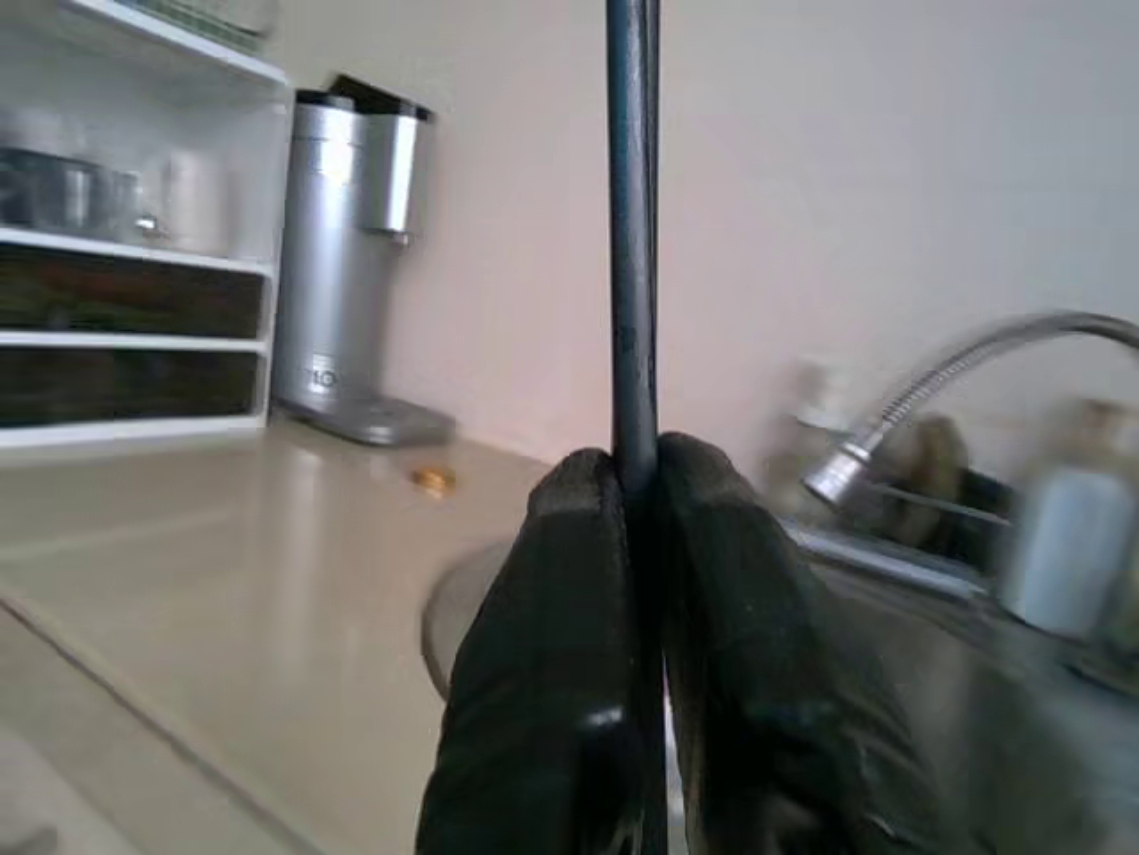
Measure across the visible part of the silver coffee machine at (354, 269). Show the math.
Physical span ≈ 41.1 cm
Opposite edges: (343, 83), (365, 442)
Span in the image = √((365 − 343)² + (442 − 83)²) = 360 px
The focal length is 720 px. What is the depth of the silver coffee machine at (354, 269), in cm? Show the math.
Distance from the camera = focal length × physical span / span in the image = 720 × 41.1 / 360 = 82.2 cm
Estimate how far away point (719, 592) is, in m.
0.064
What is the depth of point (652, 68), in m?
0.089
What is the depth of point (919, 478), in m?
0.594
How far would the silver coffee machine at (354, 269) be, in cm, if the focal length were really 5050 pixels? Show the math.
Distance from the camera = focal length × physical span / span in the image = 5050 × 41.1 / 360 = 576.5 cm
